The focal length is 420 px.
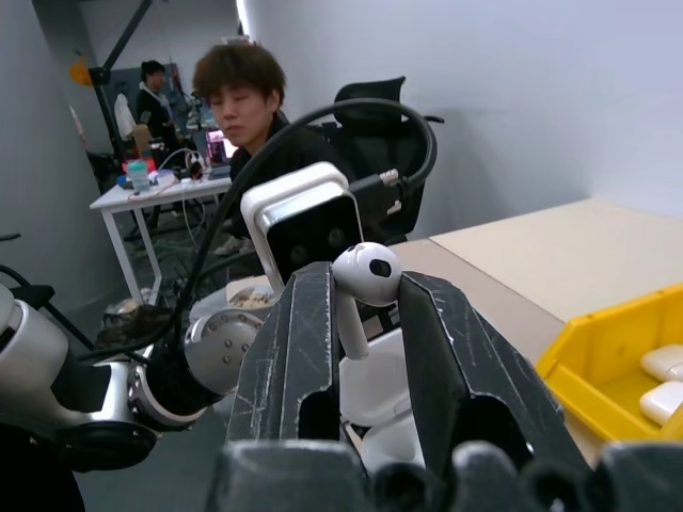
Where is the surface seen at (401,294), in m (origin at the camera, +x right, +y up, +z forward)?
(0.015, -0.009, 0.096)

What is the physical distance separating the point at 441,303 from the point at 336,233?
0.343 ft

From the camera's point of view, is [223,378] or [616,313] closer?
[223,378]

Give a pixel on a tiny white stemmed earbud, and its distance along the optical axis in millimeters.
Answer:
(363, 288), 97 millimeters

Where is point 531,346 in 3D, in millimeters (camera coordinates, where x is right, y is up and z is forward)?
(211, -98, 456)

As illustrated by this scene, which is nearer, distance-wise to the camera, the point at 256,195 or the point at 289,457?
the point at 289,457

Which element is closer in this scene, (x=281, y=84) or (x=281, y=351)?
(x=281, y=351)

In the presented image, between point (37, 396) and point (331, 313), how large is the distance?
28.4 cm

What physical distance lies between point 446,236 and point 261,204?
2.232 ft

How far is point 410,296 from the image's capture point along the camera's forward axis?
0.290 ft

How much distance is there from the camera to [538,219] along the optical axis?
2.696 ft

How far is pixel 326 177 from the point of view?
17.7 centimetres

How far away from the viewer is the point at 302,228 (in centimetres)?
17.0

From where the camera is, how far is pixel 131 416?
0.298 m

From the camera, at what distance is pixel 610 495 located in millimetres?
43

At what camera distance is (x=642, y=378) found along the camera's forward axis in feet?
1.255

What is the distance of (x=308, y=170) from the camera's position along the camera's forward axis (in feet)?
0.598

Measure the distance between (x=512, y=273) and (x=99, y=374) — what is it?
1.788 ft
